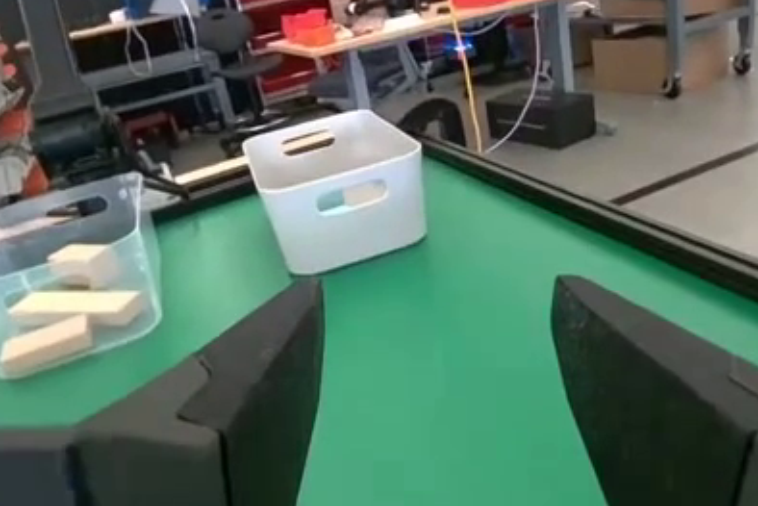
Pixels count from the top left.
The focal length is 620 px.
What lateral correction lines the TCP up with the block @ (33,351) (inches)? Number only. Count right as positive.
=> -9.9
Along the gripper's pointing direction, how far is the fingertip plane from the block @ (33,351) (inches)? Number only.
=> 10.7
